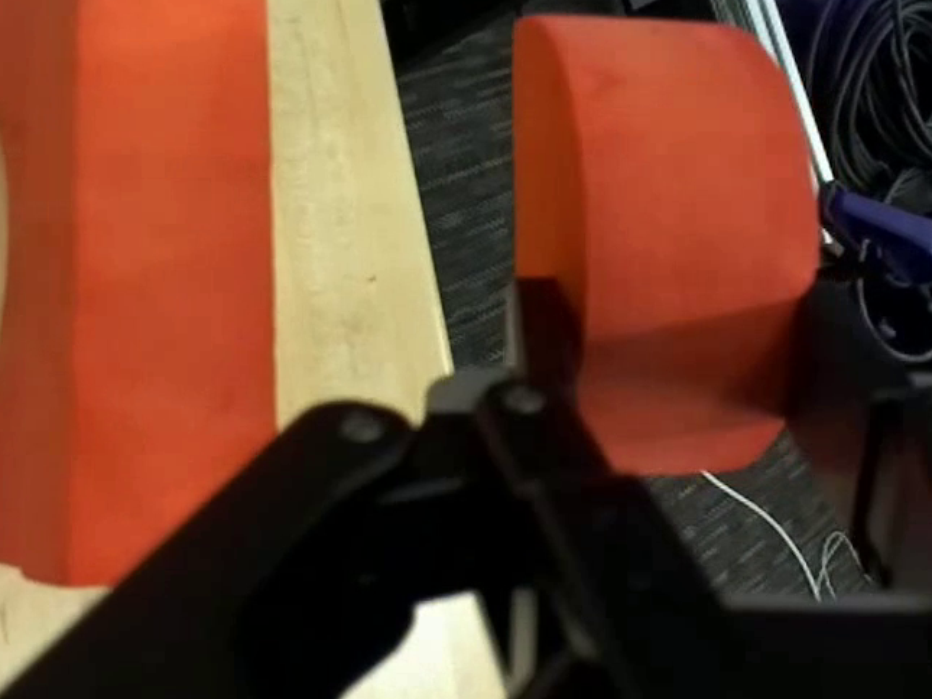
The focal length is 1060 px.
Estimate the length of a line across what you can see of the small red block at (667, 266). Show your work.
Real span ~ 7.5 cm
Edges: (665, 21), (669, 476)
Apparent span = sqrt((669 - 665)**2 + (476 - 21)**2) = 455 px
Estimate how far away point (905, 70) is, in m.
0.632
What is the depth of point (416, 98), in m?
1.663
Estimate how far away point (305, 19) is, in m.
0.353
